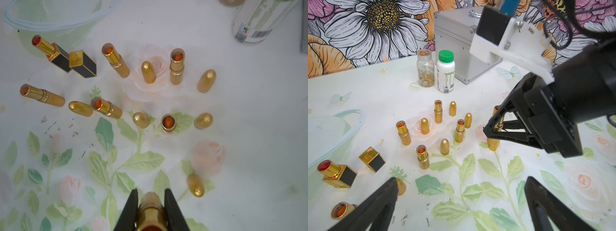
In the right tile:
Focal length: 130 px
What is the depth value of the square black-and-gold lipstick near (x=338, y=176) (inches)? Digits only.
7.8
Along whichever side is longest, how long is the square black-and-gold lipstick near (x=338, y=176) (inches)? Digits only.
2.4
